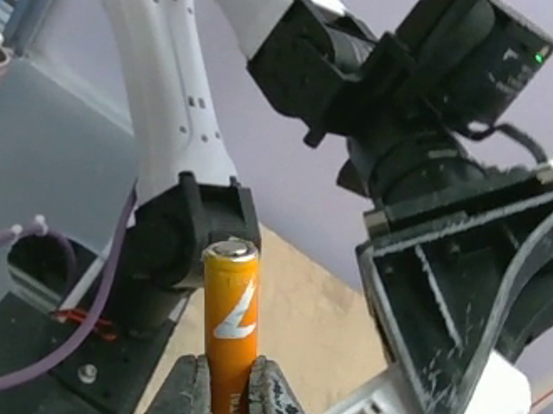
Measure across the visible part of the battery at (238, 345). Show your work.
Physical size ~ 1.0 cm
Edge pixels: (205, 345), (258, 345)
Size in the image = 258 - 205 = 53 px
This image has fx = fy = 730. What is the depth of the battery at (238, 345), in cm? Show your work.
Distance from the camera = focal length * physical size / size in the image = 730 * 1.0 / 53 = 13.8 cm
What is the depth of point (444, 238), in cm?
31.0
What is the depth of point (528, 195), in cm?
32.2
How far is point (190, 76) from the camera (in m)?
0.540
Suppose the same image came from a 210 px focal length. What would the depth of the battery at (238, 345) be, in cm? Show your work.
Distance from the camera = focal length * physical size / size in the image = 210 * 1.0 / 53 = 4.0 cm
